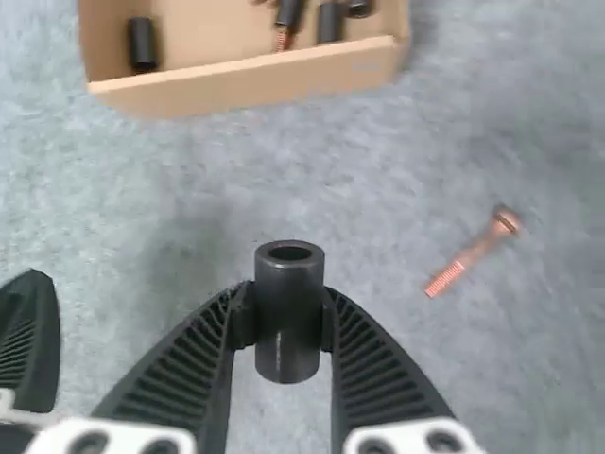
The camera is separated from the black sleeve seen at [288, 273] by 114 millimeters.
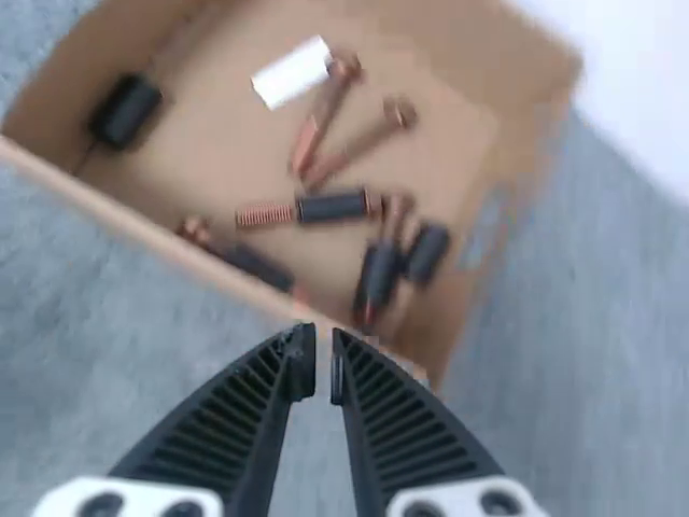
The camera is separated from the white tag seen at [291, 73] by 269 millimeters.
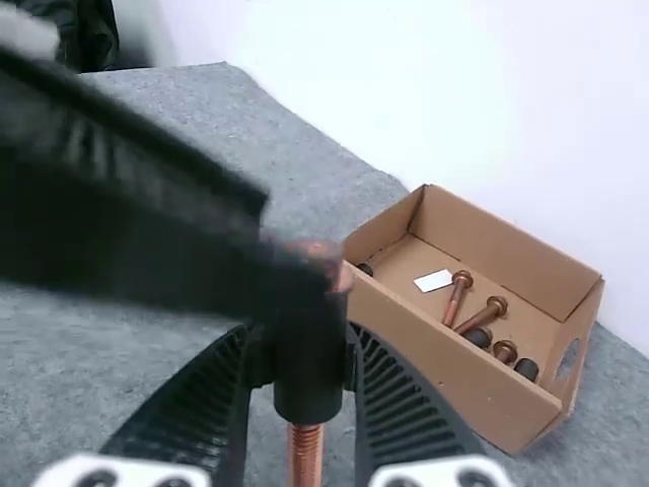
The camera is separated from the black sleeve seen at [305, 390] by 122 millimeters.
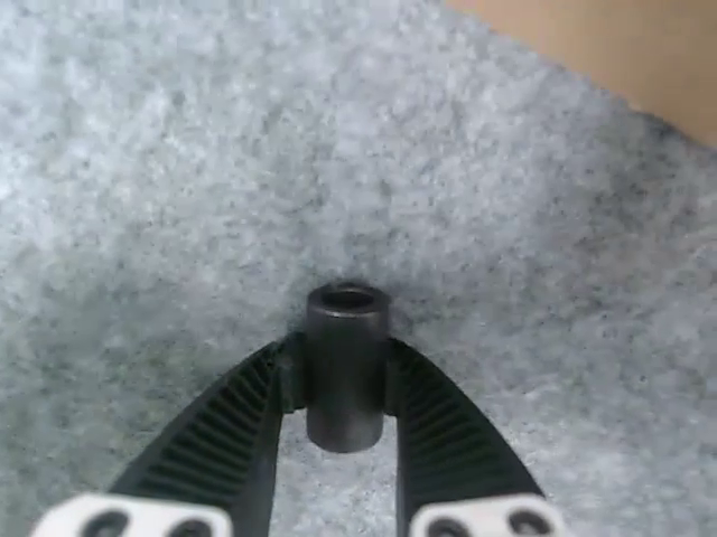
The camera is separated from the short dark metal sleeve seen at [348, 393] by 106 millimeters.
